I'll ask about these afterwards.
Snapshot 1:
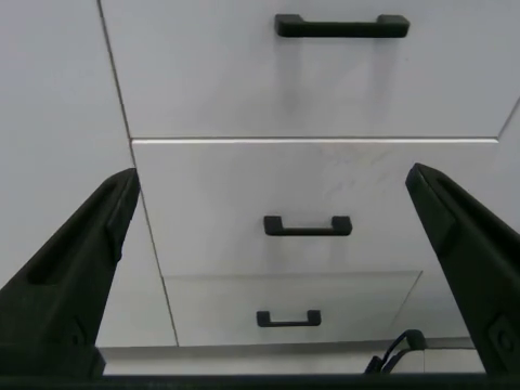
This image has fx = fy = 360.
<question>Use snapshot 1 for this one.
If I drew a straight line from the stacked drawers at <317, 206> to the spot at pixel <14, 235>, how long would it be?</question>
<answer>352mm</answer>
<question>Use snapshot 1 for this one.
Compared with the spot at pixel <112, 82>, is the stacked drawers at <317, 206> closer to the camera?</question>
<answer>no</answer>
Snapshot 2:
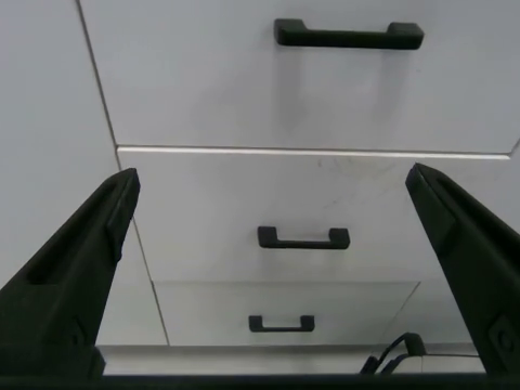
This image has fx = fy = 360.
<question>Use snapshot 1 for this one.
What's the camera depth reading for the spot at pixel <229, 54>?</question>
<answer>288mm</answer>
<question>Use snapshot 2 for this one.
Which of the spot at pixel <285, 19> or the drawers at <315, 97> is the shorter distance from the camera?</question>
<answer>the spot at pixel <285, 19></answer>
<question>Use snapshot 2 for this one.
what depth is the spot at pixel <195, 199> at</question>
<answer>353mm</answer>
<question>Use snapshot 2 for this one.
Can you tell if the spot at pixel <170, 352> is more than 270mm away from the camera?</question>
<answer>yes</answer>
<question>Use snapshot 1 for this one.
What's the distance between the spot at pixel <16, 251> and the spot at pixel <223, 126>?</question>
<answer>305mm</answer>
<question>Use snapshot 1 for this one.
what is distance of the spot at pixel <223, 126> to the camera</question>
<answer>329mm</answer>
